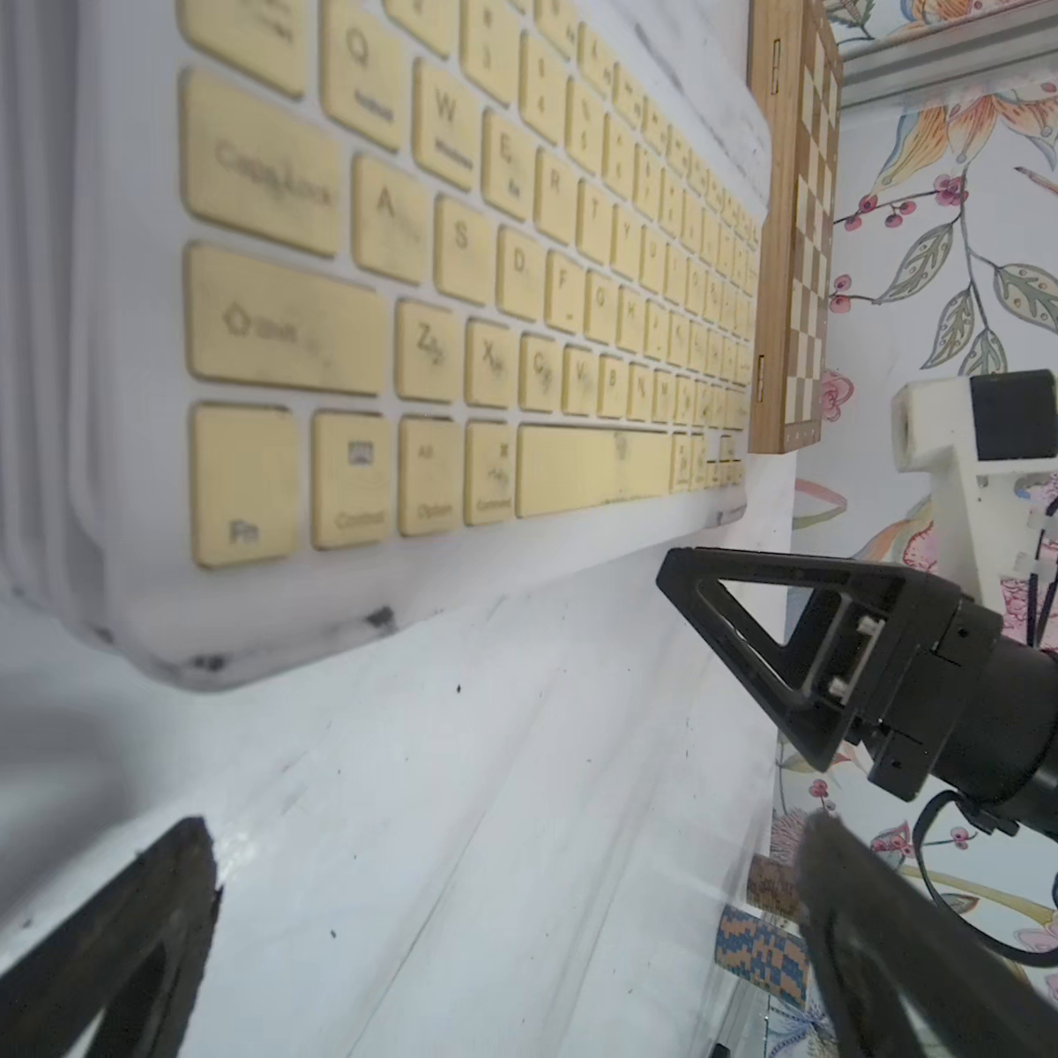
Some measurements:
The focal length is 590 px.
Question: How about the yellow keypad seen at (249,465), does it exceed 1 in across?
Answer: no

